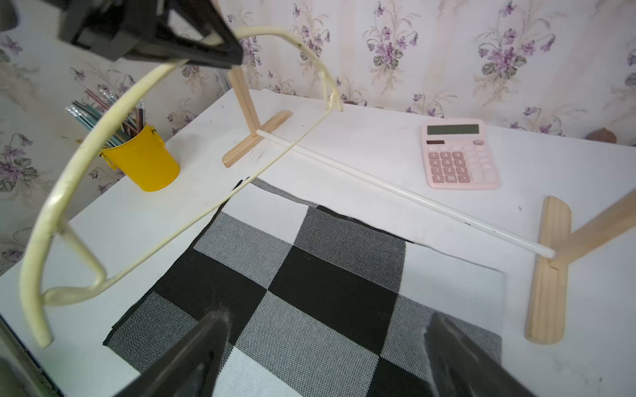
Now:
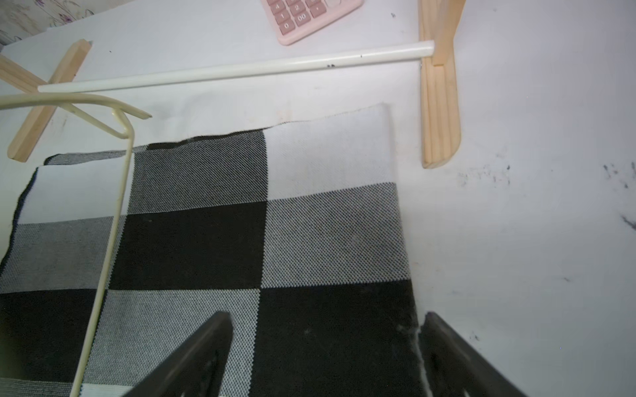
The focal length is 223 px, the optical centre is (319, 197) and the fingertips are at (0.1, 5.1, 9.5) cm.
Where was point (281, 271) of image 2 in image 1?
[398, 352]
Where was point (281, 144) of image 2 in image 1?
[417, 259]
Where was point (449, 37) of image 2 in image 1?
[570, 257]
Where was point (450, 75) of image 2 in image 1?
[562, 282]
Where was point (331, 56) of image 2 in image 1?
[470, 218]
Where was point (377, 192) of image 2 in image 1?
[486, 336]
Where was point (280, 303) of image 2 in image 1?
[390, 373]
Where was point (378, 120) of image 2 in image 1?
[497, 283]
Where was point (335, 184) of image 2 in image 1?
[453, 312]
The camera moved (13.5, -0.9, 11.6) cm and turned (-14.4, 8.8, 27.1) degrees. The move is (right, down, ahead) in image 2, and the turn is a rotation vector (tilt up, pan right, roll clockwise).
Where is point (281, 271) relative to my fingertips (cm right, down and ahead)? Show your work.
Match in image 1: (398, 352)
Lens distortion: small
Without the rotation = (398, 352) rotated by (14.4, -8.8, -27.1) degrees = (396, 240)
Parallax in x = 396 − 281 = 115 px
Pixels from centre = 396 − 319 = 77 px
Depth = (focal length × move right − pixels from centre × move ahead) / parallax = (223 × 13.5 − 77 × 11.6) / 115 = (3010.5 − 893.2) / 115 = 2117.3 / 115 = 18.4 cm
Right of the camera ≈ -3.2 cm
Down from the camera ≈ 5.7 cm
Offset = (right, down, depth) − fingertips = (-3.2, 5.7, 18.4) − (0.1, 5.1, 9.5) = (-3.3, 0.6, 8.9) cm
Between the fingers? no
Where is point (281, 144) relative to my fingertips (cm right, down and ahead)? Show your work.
Match in image 1: (417, 259)
Lens distortion: small
Without the rotation = (417, 259) rotated by (14.4, -8.8, -27.1) degrees = (382, 162)
Parallax in x = 382 − 281 = 101 px
Pixels from centre = 382 − 319 = 63 px
Depth = (focal length × move right − pixels from centre × move ahead) / parallax = (223 × 13.5 − 63 × 11.6) / 101 = (3010.5 − 730.8) / 101 = 2279.7 / 101 = 22.6 cm
Right of the camera ≈ -3.9 cm
Down from the camera ≈ -5.0 cm
Offset = (right, down, depth) − fingertips = (-3.9, -5.0, 22.6) − (0.1, 5.1, 9.5) = (-4.0, -10.1, 13.1) cm
Between the fingers? no
